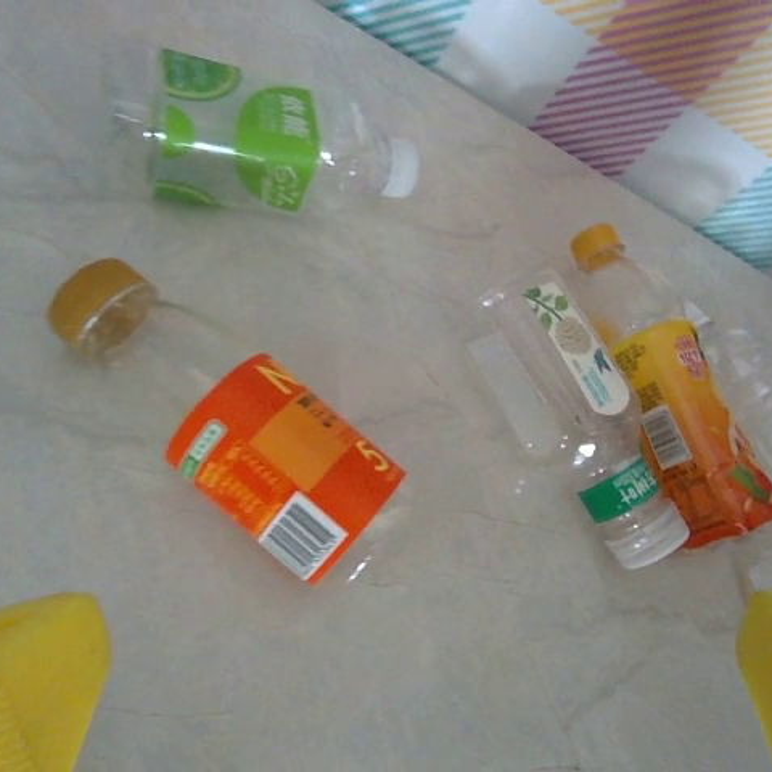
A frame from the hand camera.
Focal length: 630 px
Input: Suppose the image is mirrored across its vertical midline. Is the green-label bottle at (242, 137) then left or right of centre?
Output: right
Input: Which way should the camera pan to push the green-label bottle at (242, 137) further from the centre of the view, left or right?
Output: right
